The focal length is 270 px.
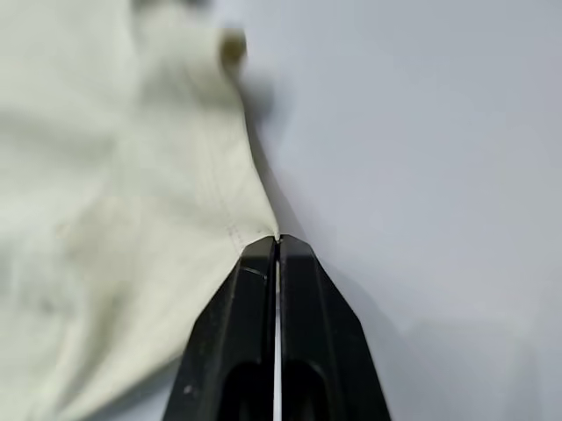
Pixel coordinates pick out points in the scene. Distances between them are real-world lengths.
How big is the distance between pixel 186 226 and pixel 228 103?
5.5cm

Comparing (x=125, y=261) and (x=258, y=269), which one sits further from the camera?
(x=125, y=261)

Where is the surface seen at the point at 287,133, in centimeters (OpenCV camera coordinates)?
(0.3, -3.8, 11.1)

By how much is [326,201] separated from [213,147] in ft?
0.17

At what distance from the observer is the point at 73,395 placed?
0.384 ft

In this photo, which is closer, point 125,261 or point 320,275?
point 320,275

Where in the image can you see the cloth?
(115, 175)

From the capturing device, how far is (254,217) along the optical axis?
0.340ft

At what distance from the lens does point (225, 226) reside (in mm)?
106

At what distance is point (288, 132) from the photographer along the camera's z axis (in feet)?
0.36

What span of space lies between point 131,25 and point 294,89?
9.6cm

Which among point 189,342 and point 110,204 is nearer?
point 189,342

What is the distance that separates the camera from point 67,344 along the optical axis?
0.12 m

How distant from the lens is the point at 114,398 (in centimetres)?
11.4

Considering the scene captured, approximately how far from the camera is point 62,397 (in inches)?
4.63

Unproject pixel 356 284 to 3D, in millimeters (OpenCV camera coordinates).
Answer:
(29, 22, 100)

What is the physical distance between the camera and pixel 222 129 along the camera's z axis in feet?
0.37

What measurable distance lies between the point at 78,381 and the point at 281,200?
0.12 metres
